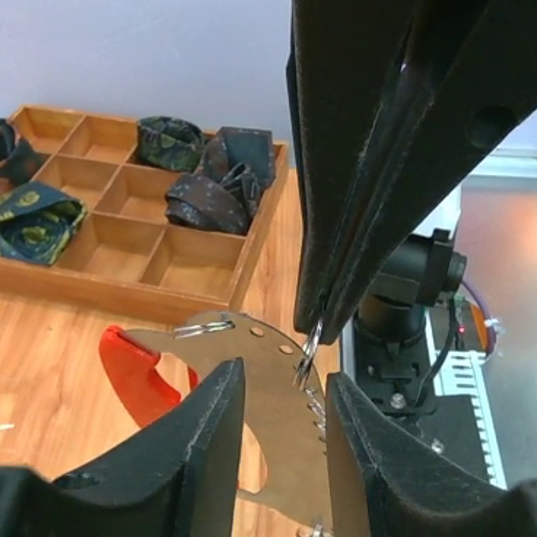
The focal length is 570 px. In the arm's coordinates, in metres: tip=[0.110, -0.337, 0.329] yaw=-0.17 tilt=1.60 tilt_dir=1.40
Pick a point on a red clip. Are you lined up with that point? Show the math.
Red clip: pixel (123, 368)
Spot straight below the gripper: (281, 461)
Gap right in the image ≈ -0.054 m
Gap up in the image ≈ 0.025 m
Image right, in the arm's axes = (cos(yaw), sin(yaw)) = (cos(-0.17), sin(-0.17)) = (0.986, -0.169)
Image up, in the arm's axes = (-sin(yaw), cos(yaw)) = (0.169, 0.986)
Move = gap right · image right + gap up · image up = -0.054 · (0.986, -0.169) + 0.025 · (0.169, 0.986) = (-0.049, 0.034) m
Goal = tip + move = (0.110, -0.337) + (-0.049, 0.034) = (0.061, -0.303) m
Distance to move = √((-0.049)² + 0.034²) = 0.060 m
Lined up (within 0.02 m)? 0.060 ≥ 0.02, so no
